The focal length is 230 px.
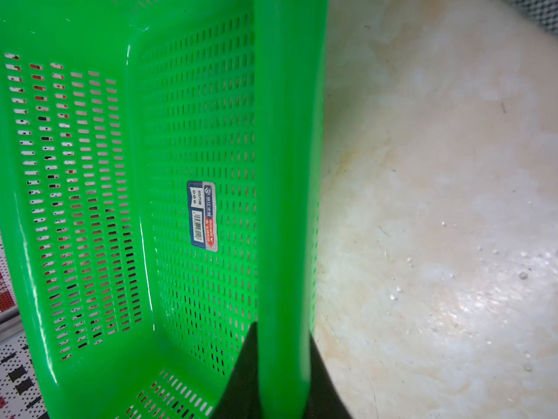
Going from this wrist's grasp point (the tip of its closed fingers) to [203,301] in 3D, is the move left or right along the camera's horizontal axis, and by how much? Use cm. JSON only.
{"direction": "left", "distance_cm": 7.1}

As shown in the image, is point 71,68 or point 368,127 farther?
point 71,68

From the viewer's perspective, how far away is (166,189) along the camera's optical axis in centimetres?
23.2

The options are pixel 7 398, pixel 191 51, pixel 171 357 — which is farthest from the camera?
pixel 7 398

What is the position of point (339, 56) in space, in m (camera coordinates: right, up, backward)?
(0.036, 0.085, -0.139)

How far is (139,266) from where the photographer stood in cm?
25.7

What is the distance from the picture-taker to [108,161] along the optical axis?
22.5cm

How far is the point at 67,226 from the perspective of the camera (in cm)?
20.4

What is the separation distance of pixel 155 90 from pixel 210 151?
0.084 meters

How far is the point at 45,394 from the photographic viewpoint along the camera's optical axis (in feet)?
0.641

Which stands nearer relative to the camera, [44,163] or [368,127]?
[368,127]

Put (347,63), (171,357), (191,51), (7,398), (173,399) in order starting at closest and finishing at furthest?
(347,63)
(191,51)
(173,399)
(171,357)
(7,398)

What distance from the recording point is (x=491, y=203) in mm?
125

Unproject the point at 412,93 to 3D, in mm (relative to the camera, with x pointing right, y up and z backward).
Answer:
(71, 58, -127)

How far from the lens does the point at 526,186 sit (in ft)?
0.382

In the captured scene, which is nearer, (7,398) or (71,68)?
(71,68)

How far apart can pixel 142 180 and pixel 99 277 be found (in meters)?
0.098

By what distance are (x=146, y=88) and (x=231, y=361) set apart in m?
0.249

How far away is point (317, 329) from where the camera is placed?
21.6cm

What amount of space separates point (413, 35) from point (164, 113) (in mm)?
198

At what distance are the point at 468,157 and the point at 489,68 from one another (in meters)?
0.038

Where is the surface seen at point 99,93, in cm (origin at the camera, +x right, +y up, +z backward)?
(-16.6, 10.0, -21.2)

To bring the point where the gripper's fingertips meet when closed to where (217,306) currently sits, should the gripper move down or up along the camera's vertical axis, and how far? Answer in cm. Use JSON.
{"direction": "down", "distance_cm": 3.3}

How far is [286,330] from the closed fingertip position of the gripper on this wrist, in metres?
0.046

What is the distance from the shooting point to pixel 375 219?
0.158 m

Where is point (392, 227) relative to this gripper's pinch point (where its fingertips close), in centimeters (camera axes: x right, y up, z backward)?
(7.5, 3.9, -5.8)

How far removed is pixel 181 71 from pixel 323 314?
22.7 centimetres
